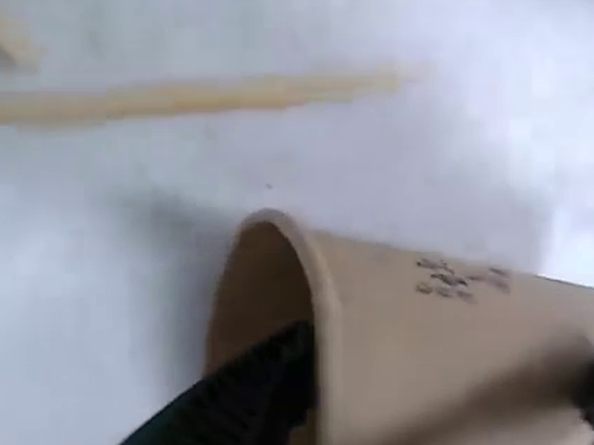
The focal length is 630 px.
the surface at <470, 84> observed depth (millimetres) = 171
range to the surface at <108, 273> (millimetres) = 162
point-to-point distance the surface at <478, 188>–the surface at <83, 60> (millimetres) = 110
the surface at <530, 84> depth (from camera) (millimetres) = 174
measured depth of the surface at <83, 60> (millimetres) = 145
the surface at <470, 84> to the surface at <108, 273> dist (millimetres) = 107
the surface at <478, 188> distance from viewpoint (millimetres) = 183
camera-to-surface at <561, 253> distance (millimetres) = 199
